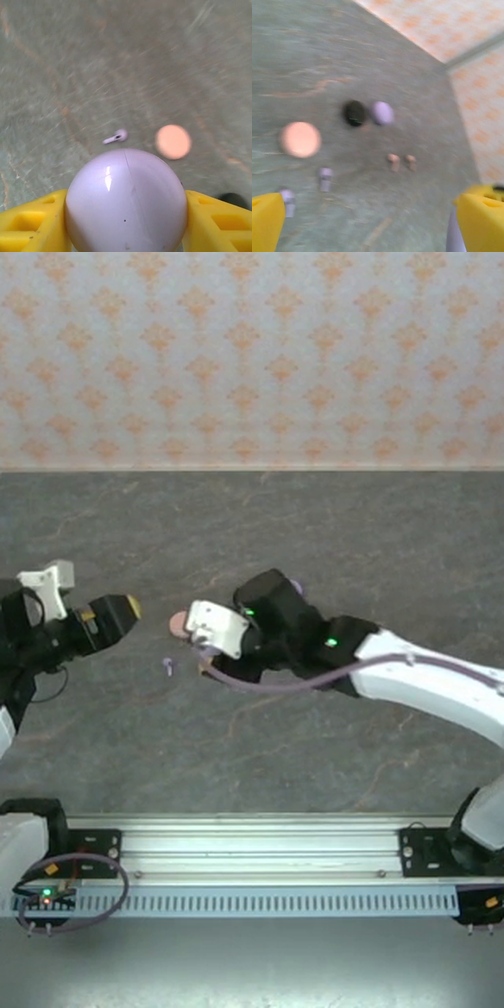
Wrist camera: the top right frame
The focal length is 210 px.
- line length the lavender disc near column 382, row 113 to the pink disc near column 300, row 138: 19 cm.
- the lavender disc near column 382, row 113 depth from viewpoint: 42 cm.
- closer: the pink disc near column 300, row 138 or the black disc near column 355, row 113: The pink disc.
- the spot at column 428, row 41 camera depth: 77 cm.
